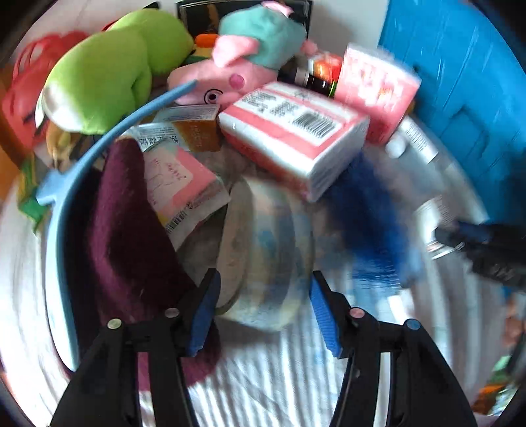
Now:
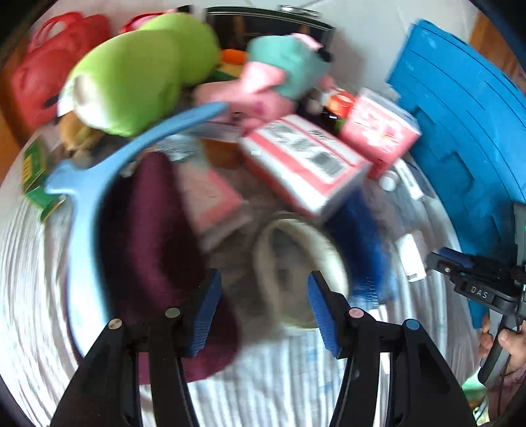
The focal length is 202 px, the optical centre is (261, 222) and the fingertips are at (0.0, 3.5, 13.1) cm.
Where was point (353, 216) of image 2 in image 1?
[358, 185]
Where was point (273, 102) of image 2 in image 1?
[248, 72]
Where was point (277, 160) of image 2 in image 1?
[256, 129]
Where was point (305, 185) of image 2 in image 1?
[290, 151]
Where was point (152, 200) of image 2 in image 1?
[113, 192]
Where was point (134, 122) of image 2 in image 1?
[104, 117]
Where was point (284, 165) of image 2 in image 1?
[265, 132]
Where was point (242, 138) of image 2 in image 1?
[219, 114]
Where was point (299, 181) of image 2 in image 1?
[284, 147]
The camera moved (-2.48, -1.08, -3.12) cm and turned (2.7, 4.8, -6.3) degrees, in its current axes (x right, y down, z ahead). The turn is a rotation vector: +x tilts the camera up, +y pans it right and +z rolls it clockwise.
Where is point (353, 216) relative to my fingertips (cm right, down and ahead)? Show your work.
In image 1: (358, 185)
Lens distortion: too large to triangulate
Estimated depth ≈ 20.4 cm
Right of the camera ≈ 10.0 cm
Down from the camera ≈ -0.6 cm
Offset = (right, down, depth) - fingertips = (10.0, -0.6, 20.4) - (0.0, 3.5, 13.1) = (10.0, -4.1, 7.3) cm
Between the fingers? no
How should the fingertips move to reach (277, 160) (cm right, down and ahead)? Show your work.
In image 1: (256, 129)
Lens distortion: small
Without the rotation = (256, 129) rotated by (-2.7, -4.8, 6.3) degrees = (249, 139)
Parallax in x = 249 - 277 = -28 px
Pixels from centre = 249 - 261 = -12 px
Depth = (focal length · move right - pixels from centre · move ahead) / parallax = (202 · (-2.48) - (-12) · (-3.12)) / (-28) = (-500.96 - 37.44) / (-28) = -538.4 / (-28) = 19.2 cm
Right of the camera ≈ 1.5 cm
Down from the camera ≈ -6.1 cm
Offset = (right, down, depth) - fingertips = (1.5, -6.1, 19.2) - (0.0, 3.5, 13.1) = (1.5, -9.6, 6.1) cm
Between the fingers? no
